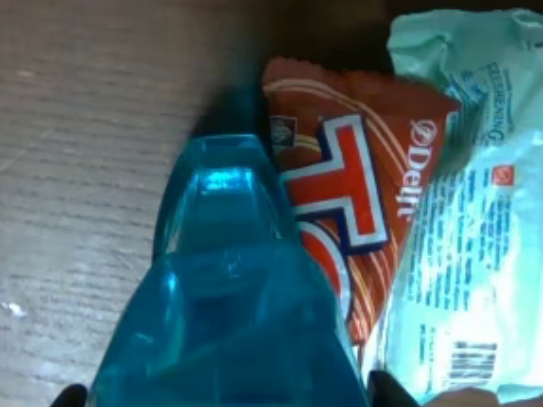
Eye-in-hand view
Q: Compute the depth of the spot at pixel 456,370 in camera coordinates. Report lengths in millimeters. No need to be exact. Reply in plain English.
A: Around 172 millimeters.
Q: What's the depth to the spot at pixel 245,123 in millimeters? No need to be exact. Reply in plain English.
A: 181 millimeters from the camera.
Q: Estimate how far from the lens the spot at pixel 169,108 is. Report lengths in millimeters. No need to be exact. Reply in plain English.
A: The depth is 178 millimeters.
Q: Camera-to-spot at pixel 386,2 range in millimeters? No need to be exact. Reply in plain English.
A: Depth: 177 millimeters.
